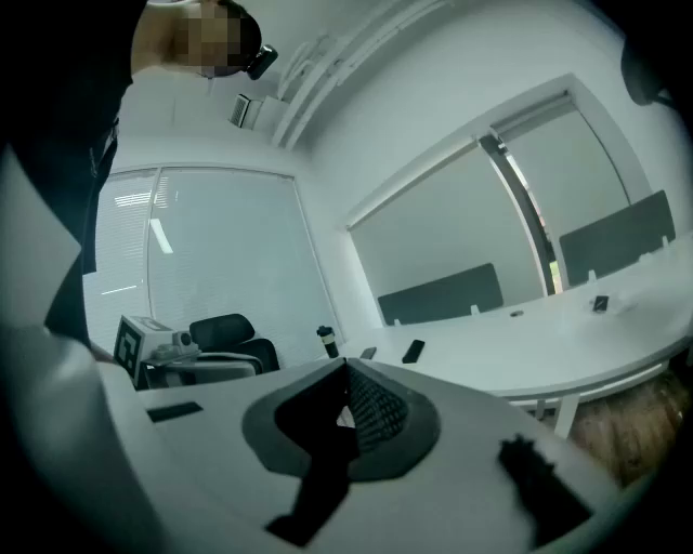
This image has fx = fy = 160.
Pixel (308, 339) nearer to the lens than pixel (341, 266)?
yes

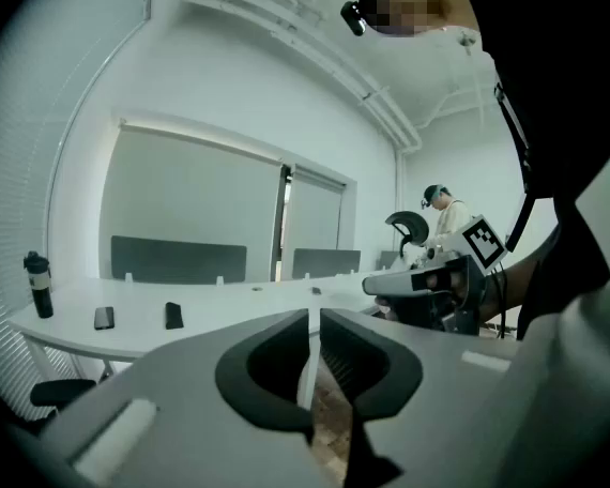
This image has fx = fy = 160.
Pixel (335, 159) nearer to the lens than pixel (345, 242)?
yes

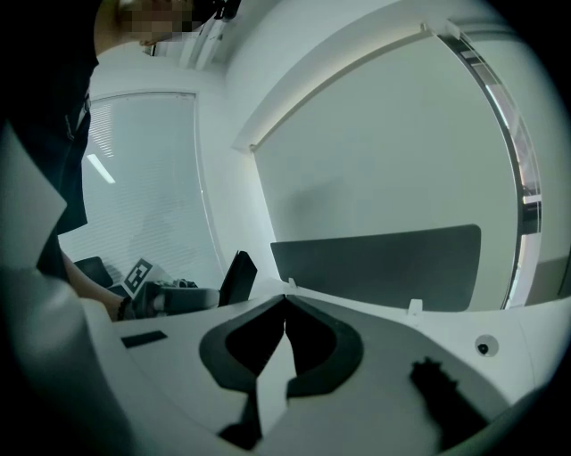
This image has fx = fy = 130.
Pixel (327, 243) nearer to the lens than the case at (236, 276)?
no

